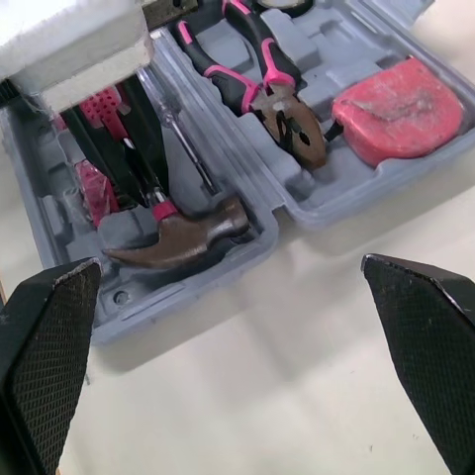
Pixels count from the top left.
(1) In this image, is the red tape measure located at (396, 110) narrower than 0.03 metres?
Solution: No
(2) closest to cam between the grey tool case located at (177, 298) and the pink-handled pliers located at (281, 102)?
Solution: The grey tool case
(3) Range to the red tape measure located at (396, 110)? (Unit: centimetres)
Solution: Roughly 21 centimetres
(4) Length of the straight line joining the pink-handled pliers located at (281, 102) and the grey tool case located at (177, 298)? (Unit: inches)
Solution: Roughly 5 inches
